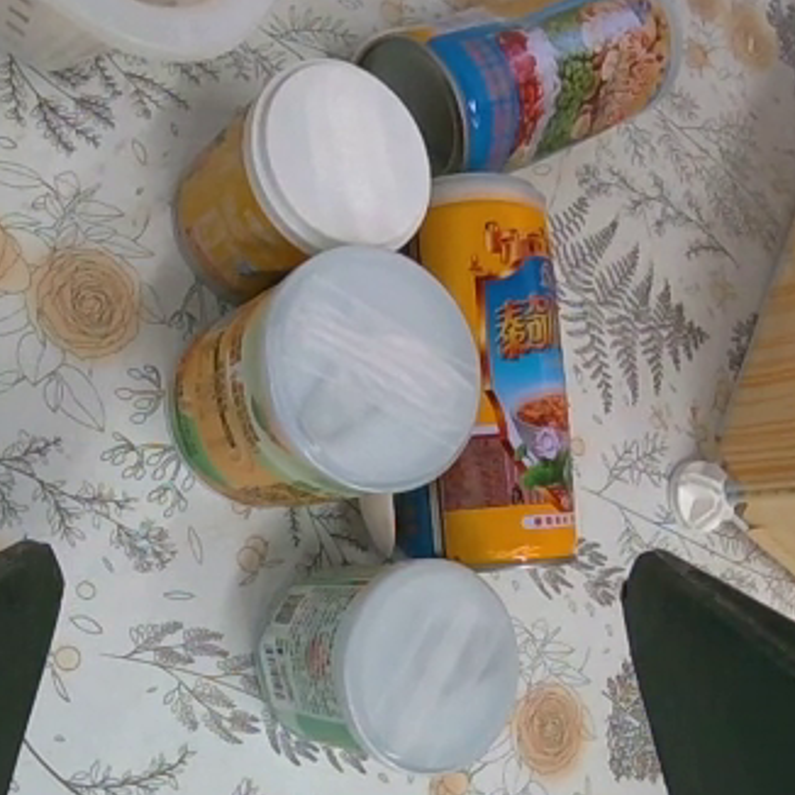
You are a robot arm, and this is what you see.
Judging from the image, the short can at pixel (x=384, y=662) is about 8.9 cm long.
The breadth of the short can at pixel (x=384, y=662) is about 6.0 cm.
